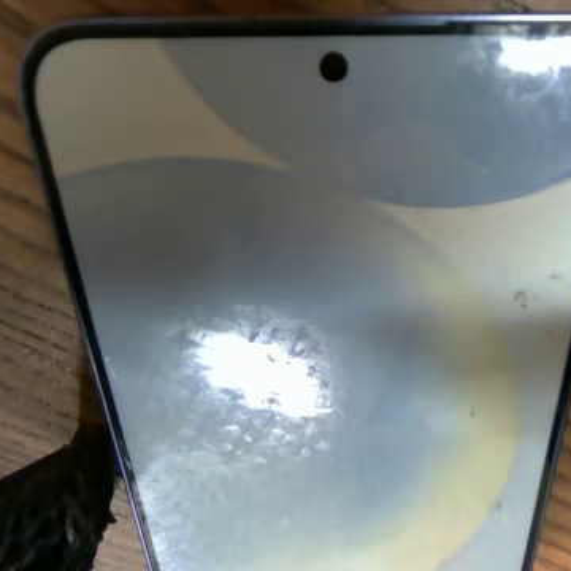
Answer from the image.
<question>vertical distance from gripper axis to the phone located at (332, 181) (end-effector frame) in mm? Use signs: + is down.</question>
<answer>-54</answer>
